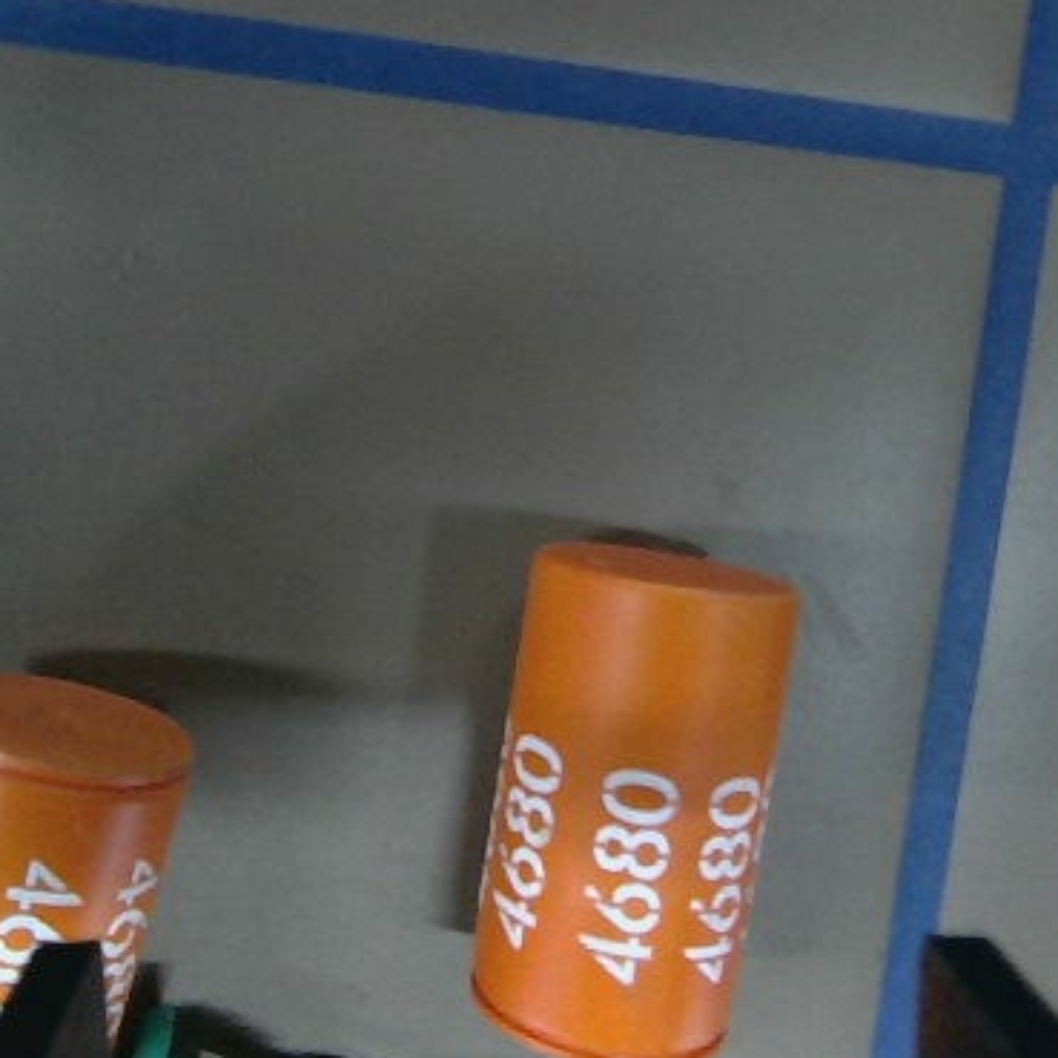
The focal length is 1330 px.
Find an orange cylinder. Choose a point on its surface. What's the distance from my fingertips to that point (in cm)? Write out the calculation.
Where the fingertips would meet: pixel (520, 958), depth: about 16.0 cm
Orange cylinder: pixel (655, 655), depth: about 20.5 cm
Forward = object depth - fingertip depth = 20.5 - 16.0 = 4.5 cm
Right of the fingertips: about 2.4 cm
Down from the fingertips: about -3.1 cm
Straight-line distance = sqrt(forward^2 + right^2 + down^2) = sqrt(4.5^2 + 2.4^2 + (-3.1)^2) = 6.0 cm
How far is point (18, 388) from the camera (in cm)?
23.6
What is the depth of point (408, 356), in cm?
24.1
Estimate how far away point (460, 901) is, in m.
0.254
